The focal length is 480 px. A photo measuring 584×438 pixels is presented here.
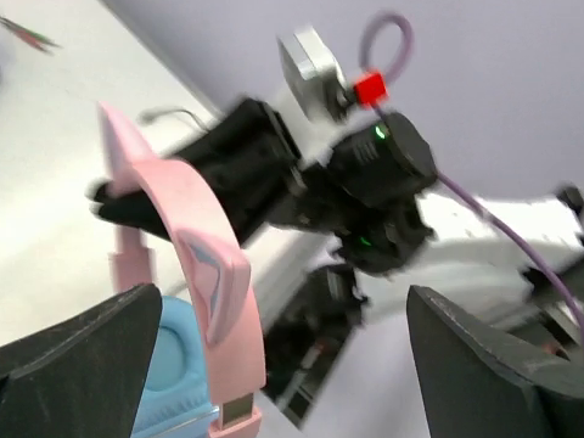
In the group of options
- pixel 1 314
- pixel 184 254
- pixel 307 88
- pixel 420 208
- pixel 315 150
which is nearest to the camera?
pixel 184 254

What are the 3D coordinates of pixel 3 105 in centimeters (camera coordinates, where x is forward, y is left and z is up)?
(59.6, 35.6, 14.0)

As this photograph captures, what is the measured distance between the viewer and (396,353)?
29.88 inches

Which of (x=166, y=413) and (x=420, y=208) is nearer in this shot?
(x=166, y=413)

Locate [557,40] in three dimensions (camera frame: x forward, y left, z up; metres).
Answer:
(0.610, -0.339, 0.227)

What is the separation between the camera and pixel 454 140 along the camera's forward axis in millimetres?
732

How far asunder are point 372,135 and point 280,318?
38.6 centimetres

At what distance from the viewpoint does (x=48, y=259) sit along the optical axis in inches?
20.74

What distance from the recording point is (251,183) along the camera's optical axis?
0.31 m

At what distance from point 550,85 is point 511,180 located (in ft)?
0.48

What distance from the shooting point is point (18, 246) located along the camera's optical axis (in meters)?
0.52

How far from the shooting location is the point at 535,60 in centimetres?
63.2

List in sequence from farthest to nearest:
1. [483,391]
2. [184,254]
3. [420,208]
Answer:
[420,208], [184,254], [483,391]

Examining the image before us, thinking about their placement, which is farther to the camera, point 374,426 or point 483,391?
point 374,426

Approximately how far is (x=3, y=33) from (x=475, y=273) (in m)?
0.60

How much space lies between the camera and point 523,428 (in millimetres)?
71

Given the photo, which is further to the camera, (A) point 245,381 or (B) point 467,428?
(A) point 245,381

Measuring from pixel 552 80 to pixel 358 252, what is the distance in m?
0.42

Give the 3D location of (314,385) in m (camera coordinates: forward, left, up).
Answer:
(0.644, -0.031, -0.228)

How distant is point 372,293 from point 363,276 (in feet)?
0.07

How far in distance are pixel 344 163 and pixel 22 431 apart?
278 millimetres

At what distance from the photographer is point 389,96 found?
2.443 feet

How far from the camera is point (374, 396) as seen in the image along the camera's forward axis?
68.8cm
